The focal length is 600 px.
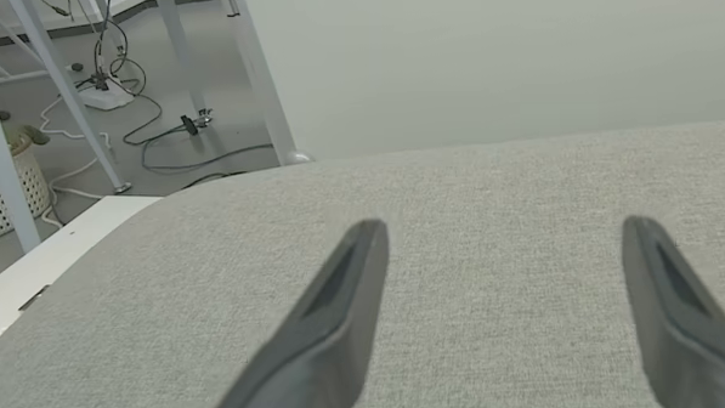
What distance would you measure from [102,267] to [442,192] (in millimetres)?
240

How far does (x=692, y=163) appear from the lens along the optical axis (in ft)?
1.13

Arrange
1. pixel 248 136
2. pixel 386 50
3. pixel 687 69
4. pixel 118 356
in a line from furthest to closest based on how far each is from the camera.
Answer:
pixel 248 136, pixel 386 50, pixel 687 69, pixel 118 356

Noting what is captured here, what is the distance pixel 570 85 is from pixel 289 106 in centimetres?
34.3

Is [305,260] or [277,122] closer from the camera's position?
[305,260]

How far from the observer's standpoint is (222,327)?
1.094ft

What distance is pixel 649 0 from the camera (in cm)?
55.5

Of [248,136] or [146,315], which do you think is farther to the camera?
[248,136]

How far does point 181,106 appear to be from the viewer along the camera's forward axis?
6.118 ft

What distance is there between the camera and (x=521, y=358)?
25.1cm

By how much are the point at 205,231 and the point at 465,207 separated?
18.7cm

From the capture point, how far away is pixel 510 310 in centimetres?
27.7

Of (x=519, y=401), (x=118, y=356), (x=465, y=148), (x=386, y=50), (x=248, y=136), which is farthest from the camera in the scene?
(x=248, y=136)

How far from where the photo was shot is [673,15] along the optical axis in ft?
1.81

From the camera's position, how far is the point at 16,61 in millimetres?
2699

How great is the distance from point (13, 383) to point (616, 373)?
316 mm

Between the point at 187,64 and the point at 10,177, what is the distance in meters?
0.66

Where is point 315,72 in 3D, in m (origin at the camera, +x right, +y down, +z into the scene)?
(-0.053, -0.157, 0.722)

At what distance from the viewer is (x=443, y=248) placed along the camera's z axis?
333mm

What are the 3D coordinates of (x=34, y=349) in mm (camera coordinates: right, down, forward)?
(-186, 84, 380)

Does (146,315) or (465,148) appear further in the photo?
(465,148)

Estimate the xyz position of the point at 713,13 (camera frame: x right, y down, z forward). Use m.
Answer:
(0.351, -0.194, 0.540)

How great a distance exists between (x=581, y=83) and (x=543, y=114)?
2.26 inches
